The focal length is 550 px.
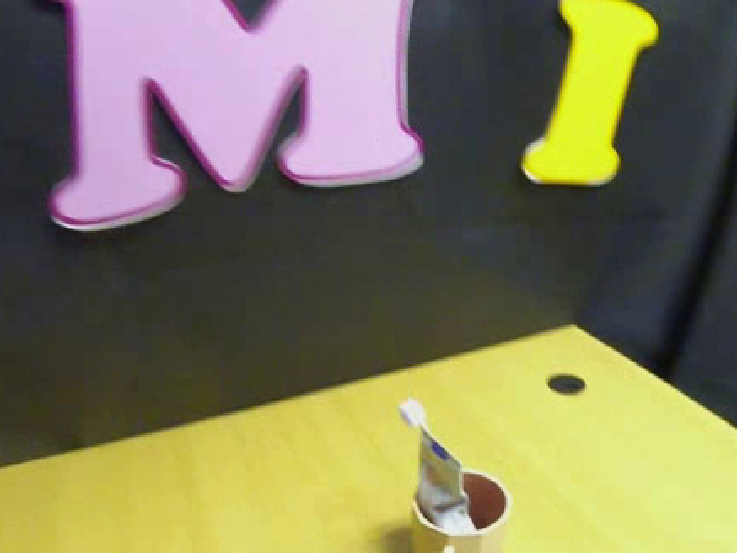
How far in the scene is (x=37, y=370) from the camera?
465 millimetres

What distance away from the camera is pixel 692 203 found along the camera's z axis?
27.82 inches

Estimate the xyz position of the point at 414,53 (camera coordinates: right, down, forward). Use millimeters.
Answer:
(38, -240, 465)

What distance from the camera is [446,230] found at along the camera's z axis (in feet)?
1.887

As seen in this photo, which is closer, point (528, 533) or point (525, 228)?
point (528, 533)

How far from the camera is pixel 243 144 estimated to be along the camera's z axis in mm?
446

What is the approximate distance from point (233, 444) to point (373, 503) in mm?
194

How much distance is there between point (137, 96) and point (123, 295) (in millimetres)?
205

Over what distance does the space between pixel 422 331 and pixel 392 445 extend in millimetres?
165

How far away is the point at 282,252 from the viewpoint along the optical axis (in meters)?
0.514

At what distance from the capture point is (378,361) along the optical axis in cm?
64.9

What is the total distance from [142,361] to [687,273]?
799mm

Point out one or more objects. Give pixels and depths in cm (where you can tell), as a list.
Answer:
- cup [462,542]: 31.8 cm
- toothpaste [437,474]
- pale wooden desk [140,515]: 46.9 cm

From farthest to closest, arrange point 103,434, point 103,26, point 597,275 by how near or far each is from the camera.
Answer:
point 597,275 > point 103,434 > point 103,26

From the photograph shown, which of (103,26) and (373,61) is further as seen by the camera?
(373,61)

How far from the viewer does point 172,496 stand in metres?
0.499

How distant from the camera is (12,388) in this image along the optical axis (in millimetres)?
462

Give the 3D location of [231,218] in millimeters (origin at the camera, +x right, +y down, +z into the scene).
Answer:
(-123, -63, 477)
